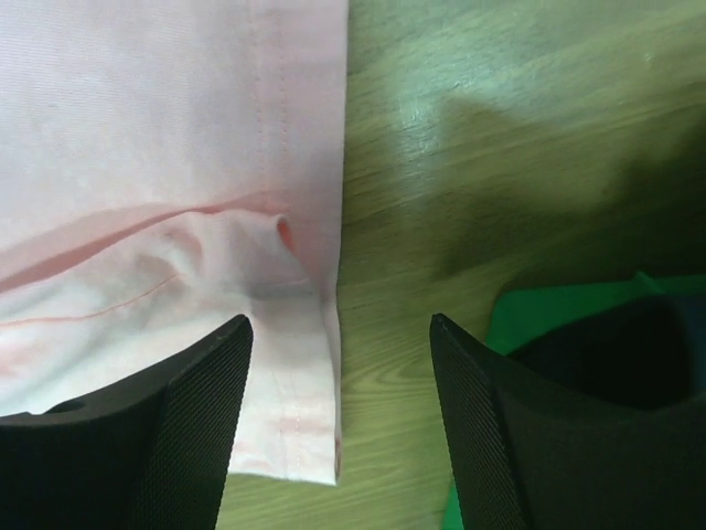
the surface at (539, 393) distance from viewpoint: 3.2 inches
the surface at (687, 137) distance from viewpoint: 5.6 inches
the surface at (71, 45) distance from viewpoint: 4.1 inches
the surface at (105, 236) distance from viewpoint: 5.4 inches
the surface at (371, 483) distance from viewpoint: 9.6 inches
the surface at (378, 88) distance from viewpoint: 4.8 inches
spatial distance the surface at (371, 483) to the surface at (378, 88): 8.3 inches
